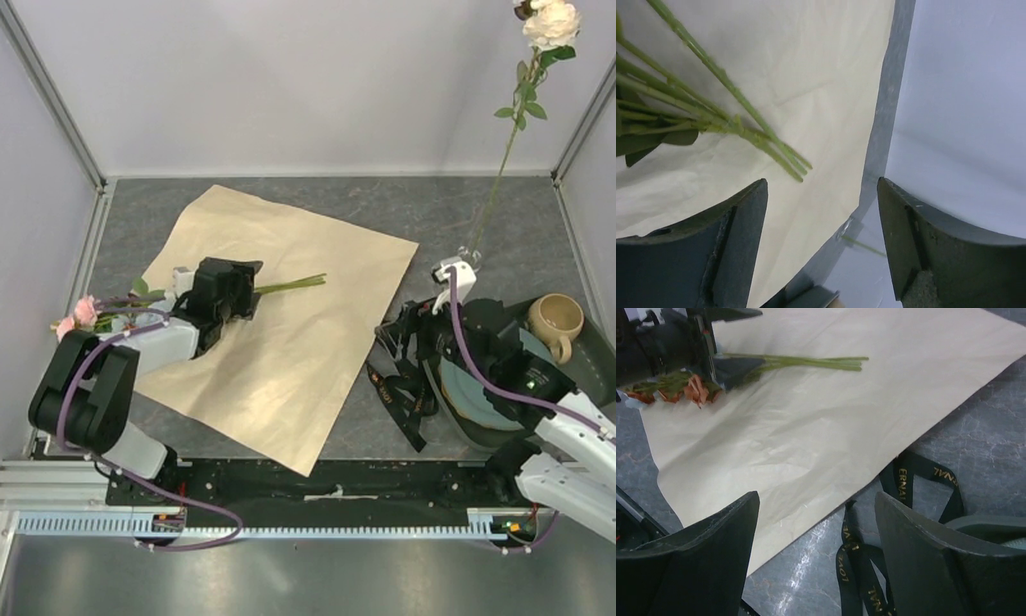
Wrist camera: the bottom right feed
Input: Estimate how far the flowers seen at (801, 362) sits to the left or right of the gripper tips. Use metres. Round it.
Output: Left by 0.03 metres
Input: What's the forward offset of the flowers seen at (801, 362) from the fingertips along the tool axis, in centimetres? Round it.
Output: ~34 centimetres
